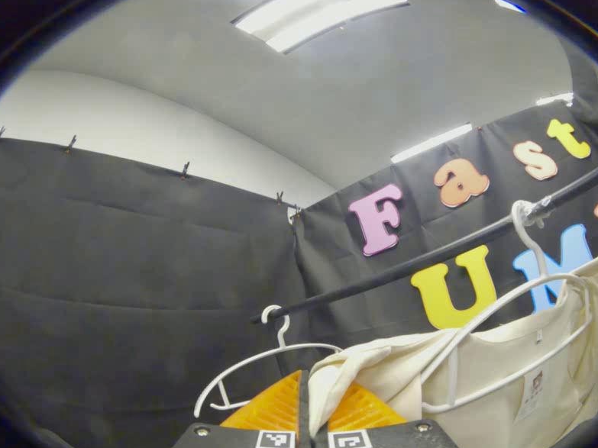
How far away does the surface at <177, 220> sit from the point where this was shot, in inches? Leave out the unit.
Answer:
36
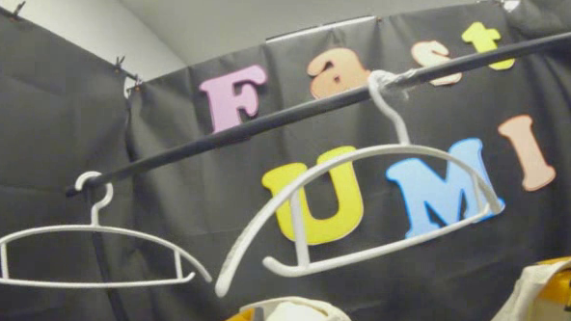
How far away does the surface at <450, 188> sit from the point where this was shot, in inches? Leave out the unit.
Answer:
32
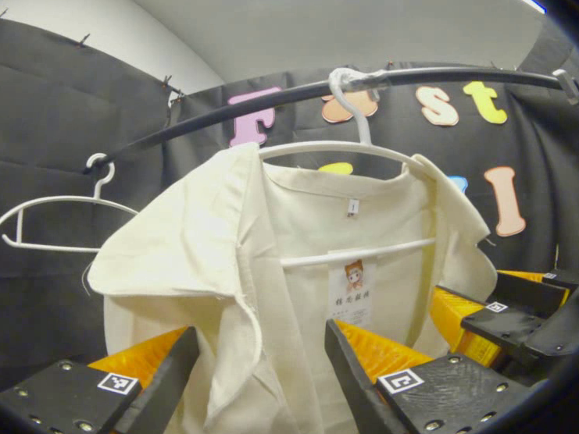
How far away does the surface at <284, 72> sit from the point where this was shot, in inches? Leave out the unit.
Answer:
41
